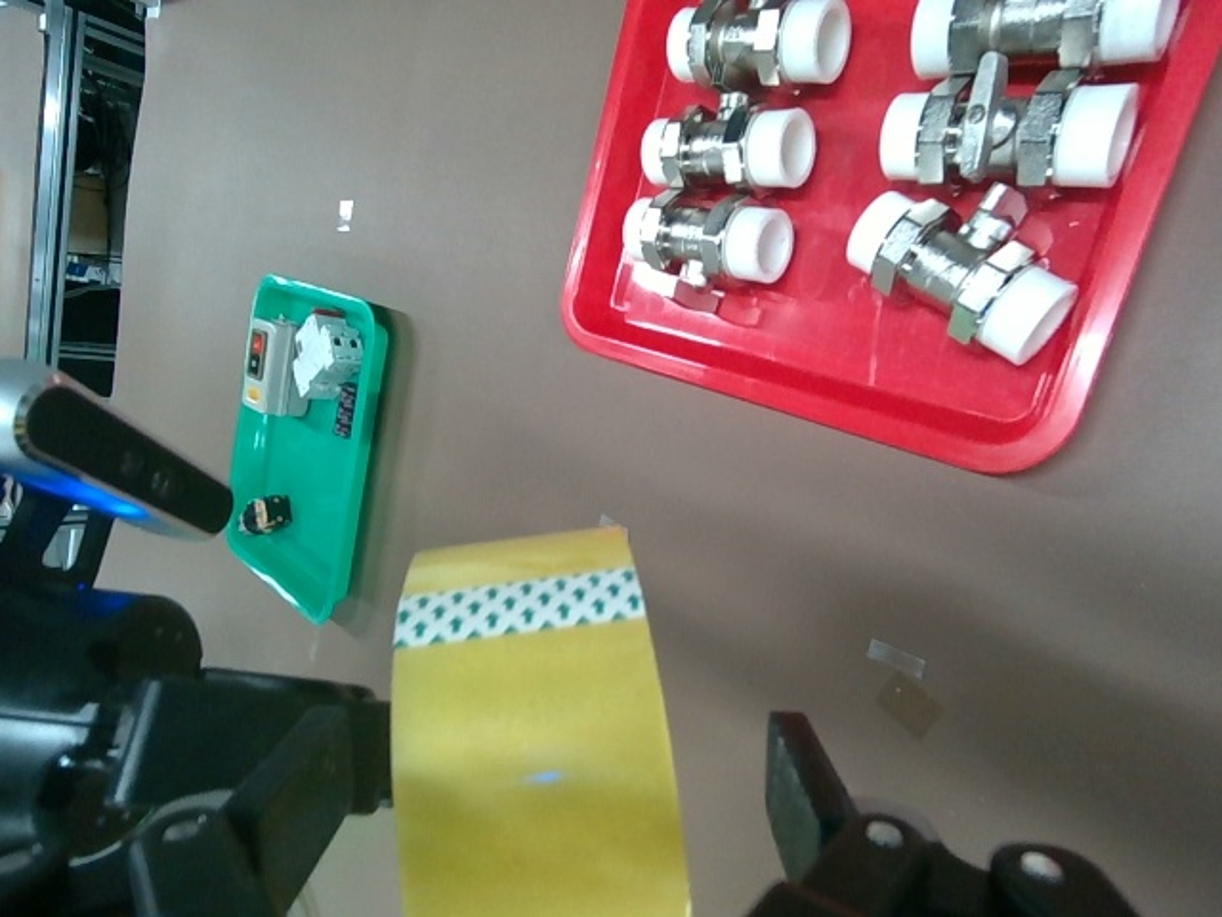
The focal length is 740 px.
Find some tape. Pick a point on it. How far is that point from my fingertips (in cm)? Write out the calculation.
Where the fingertips would meet: at (567, 731), depth ≈ 16.4 cm
Tape: at (537, 767), depth ≈ 14.9 cm
Ahead = object depth - fingertip depth = 14.9 - 16.4 = -1.5 cm
Right of the fingertips ≈ -0.5 cm
Down from the fingertips ≈ 0.2 cm
Distance = √(ahead² + right² + down²) = √((-1.5)² + (-0.5)² + 0.2²) = 1.6 cm
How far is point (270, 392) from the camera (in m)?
0.756
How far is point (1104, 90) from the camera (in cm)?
30.1
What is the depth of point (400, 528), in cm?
69.8
